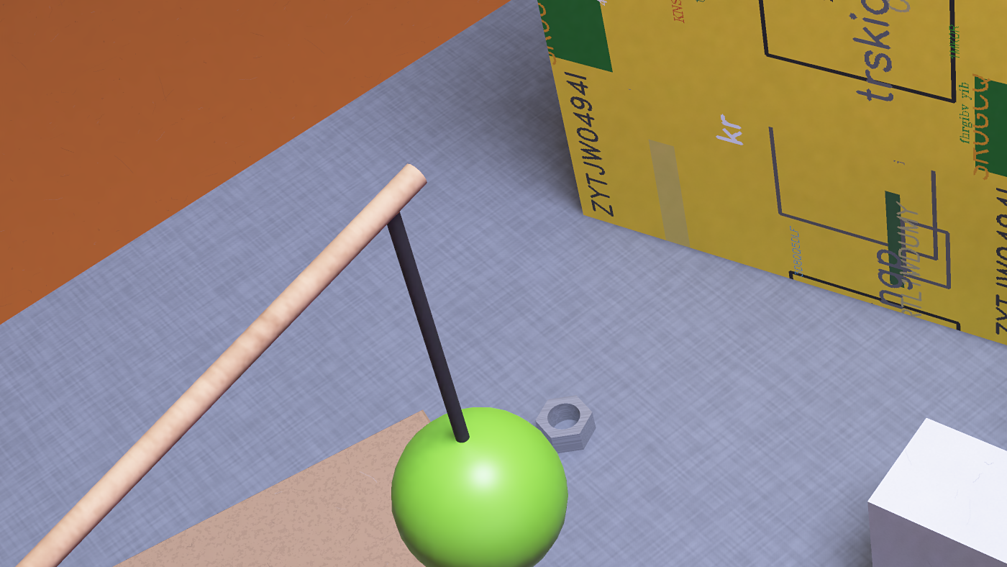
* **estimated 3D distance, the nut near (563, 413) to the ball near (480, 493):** 340 millimetres.
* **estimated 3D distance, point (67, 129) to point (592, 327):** 1628 millimetres.
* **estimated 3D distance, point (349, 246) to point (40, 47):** 2153 millimetres.
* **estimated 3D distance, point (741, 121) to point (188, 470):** 258 millimetres.
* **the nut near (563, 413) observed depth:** 759 millimetres.
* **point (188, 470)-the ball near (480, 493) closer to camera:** The ball near (480, 493).
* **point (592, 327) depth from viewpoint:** 792 millimetres.
